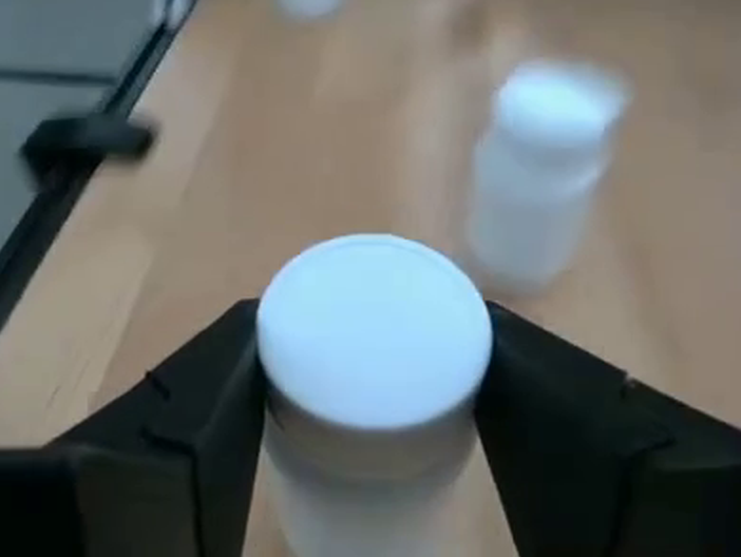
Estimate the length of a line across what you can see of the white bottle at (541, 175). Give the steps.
True size ≈ 4.4 cm
Opposite edges: (476, 152), (594, 195)
Size in pixels = √((594 − 476)² + (195 − 152)²) = 126 px
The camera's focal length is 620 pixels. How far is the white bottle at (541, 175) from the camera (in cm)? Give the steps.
Depth = focal length × true size ÷ size in pixels = 620 × 4.4 ÷ 126 = 21.7 cm
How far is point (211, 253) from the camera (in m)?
0.27
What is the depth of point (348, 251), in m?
0.11
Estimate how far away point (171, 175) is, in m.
0.31
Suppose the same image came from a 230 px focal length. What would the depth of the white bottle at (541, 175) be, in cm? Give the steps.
Depth = focal length × true size ÷ size in pixels = 230 × 4.4 ÷ 126 = 8.0 cm
